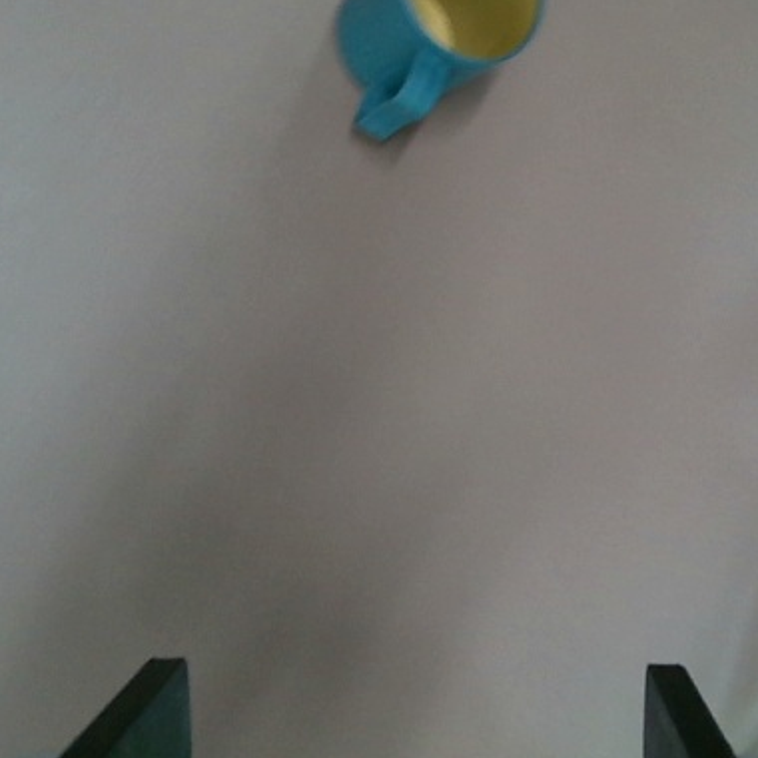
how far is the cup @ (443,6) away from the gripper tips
0.386 meters.
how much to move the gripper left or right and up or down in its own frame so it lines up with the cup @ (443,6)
Left by 0.004 meters / up by 0.250 meters.
